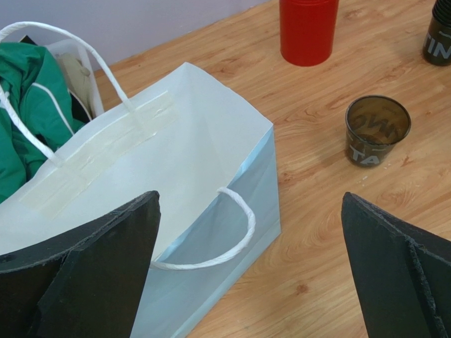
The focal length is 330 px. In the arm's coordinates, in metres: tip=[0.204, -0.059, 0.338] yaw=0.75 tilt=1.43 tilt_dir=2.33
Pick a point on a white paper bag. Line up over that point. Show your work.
White paper bag: pixel (179, 144)
Where the gripper would land: (277, 305)
Offset right in the picture ≈ -0.096 m
Offset up in the picture ≈ 0.142 m
Picture right, in the arm's axes = (cos(yaw), sin(yaw)) = (cos(0.75), sin(0.75)) = (0.732, 0.682)
Picture up, in the arm's axes = (-sin(yaw), cos(yaw)) = (-0.682, 0.732)
Move = offset right × picture right + offset up × picture up = -0.096 × (0.732, 0.682) + 0.142 × (-0.682, 0.732) = (-0.167, 0.038) m
New position = tip + move = (0.204, -0.059) + (-0.167, 0.038) = (0.037, -0.021) m
Distance to move = √((-0.167)² + 0.038²) = 0.171 m
Lined up to begin with (within 0.02 m)? 0.171 ≥ 0.02, so no
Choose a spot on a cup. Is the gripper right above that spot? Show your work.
Cup: pixel (376, 117)
Where the gripper would land: (277, 305)
Offset right in the picture ≈ 0.167 m
Offset up in the picture ≈ 0.261 m
Picture right, in the arm's axes = (cos(yaw), sin(yaw)) = (cos(0.75), sin(0.75)) = (0.732, 0.682)
Picture up, in the arm's axes = (-sin(yaw), cos(yaw)) = (-0.682, 0.732)
Move = offset right × picture right + offset up × picture up = 0.167 × (0.732, 0.682) + 0.261 × (-0.682, 0.732) = (-0.056, 0.305) m
New position = tip + move = (0.204, -0.059) + (-0.056, 0.305) = (0.148, 0.246) m
Distance to move = √((-0.056)² + 0.305²) = 0.310 m
Lined up (within 0.02 m)? 0.310 ≥ 0.02, so no
